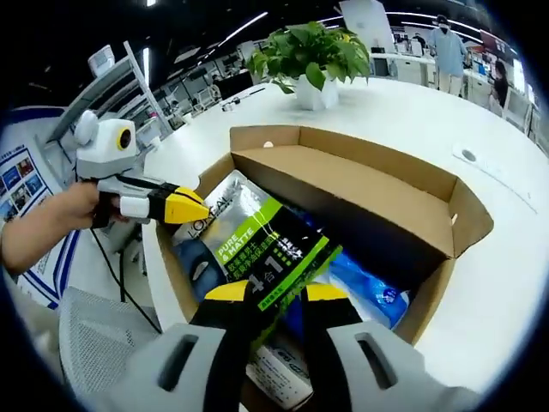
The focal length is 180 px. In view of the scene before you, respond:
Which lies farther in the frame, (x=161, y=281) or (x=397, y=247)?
(x=161, y=281)

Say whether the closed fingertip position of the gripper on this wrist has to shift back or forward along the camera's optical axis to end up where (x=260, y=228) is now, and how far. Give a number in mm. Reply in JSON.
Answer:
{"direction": "forward", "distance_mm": 24}

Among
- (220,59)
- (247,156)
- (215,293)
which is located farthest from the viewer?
(220,59)

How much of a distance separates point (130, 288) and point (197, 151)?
1653 mm

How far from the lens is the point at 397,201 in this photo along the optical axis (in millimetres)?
141

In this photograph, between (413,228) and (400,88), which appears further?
(400,88)

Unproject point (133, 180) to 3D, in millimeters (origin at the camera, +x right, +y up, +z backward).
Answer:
(-167, 26, -164)

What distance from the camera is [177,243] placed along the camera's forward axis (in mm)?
181

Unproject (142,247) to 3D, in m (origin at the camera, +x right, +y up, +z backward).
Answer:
(-1.350, -0.456, -1.438)

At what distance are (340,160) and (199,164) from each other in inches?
16.29

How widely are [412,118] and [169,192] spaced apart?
0.546m

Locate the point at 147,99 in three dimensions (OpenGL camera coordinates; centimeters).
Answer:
(-134.2, 109.0, -131.4)

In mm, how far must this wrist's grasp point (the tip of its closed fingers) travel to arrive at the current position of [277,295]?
18

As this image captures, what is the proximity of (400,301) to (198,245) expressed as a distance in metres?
0.191

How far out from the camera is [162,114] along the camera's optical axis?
4.892ft

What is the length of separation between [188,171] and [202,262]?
1.428ft

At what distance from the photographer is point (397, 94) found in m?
0.465

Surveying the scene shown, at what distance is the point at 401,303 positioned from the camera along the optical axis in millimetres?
99

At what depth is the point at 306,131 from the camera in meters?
0.326

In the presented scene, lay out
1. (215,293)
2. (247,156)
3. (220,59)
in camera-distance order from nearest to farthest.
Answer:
(215,293) < (247,156) < (220,59)

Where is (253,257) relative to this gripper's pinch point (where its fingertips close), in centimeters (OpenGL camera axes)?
(-2.9, 1.1, -1.2)

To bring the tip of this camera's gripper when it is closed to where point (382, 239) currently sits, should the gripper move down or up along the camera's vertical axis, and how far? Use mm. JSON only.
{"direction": "up", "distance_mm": 27}

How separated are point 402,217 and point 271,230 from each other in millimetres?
106

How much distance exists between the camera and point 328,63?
0.353 m

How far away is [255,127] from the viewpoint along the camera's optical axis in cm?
27.6

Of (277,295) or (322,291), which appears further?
(277,295)

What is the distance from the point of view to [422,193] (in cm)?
17.7
